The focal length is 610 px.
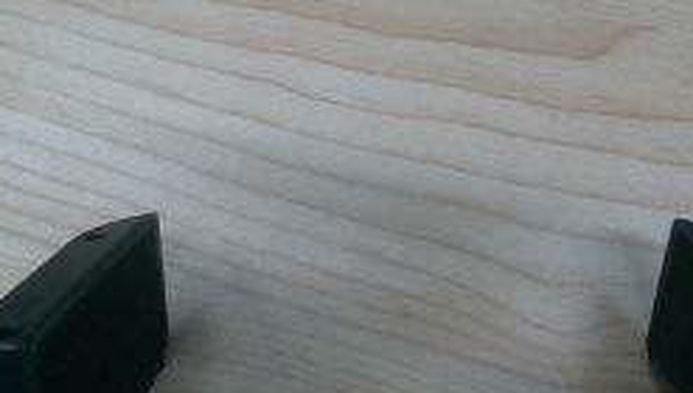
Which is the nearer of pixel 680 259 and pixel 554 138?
pixel 680 259

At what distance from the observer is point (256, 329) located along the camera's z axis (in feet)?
0.345

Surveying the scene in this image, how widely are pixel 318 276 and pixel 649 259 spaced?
61 millimetres

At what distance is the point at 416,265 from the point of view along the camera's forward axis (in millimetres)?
111

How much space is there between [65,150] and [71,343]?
0.066 m

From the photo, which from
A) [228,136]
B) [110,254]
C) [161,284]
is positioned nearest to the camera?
[110,254]

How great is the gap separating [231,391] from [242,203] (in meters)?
0.035

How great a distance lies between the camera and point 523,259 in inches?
4.39

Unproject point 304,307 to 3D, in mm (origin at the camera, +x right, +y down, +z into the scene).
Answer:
(-7, 20, 107)

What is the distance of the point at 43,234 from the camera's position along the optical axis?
0.371 feet

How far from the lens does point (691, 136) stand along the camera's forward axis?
124 millimetres

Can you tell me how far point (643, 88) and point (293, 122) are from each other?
7.4 cm

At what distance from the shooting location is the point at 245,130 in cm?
12.3

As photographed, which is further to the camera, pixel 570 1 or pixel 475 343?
pixel 570 1

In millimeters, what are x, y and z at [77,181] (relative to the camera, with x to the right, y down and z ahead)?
(-52, -3, 118)

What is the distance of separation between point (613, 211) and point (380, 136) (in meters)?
0.047

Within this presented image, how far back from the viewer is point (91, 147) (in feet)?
0.398

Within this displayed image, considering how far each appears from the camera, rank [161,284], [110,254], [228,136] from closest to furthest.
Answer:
[110,254] → [161,284] → [228,136]

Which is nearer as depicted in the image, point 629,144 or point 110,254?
point 110,254

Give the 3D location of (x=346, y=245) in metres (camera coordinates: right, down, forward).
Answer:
(0.000, 0.009, 0.112)

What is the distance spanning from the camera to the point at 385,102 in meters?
0.127

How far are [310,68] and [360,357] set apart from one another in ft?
0.202

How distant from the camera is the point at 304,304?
0.353 ft
